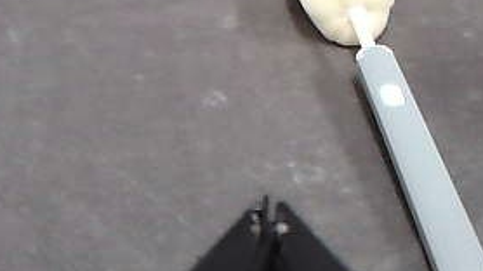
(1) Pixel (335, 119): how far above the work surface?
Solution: 0.0 cm
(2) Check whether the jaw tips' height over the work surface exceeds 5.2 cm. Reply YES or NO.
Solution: YES
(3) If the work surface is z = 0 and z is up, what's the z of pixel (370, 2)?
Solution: 3.0 cm
